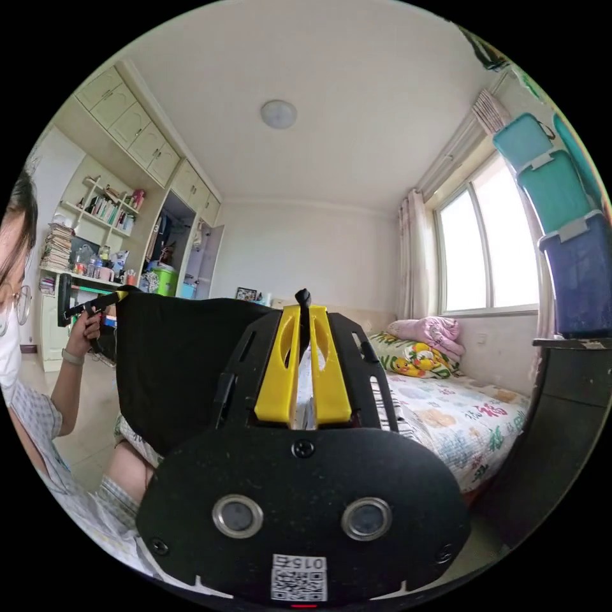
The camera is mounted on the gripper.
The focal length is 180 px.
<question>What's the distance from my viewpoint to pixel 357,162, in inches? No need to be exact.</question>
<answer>That's 78 in.</answer>
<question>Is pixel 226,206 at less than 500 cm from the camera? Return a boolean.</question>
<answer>True</answer>
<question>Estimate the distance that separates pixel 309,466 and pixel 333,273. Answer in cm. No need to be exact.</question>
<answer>Just about 307 cm.</answer>
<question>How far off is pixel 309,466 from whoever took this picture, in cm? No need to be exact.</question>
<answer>It's 4 cm away.</answer>
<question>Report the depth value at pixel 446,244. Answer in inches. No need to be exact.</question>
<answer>Its depth is about 78 in.</answer>
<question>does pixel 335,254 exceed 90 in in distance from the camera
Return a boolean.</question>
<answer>True</answer>
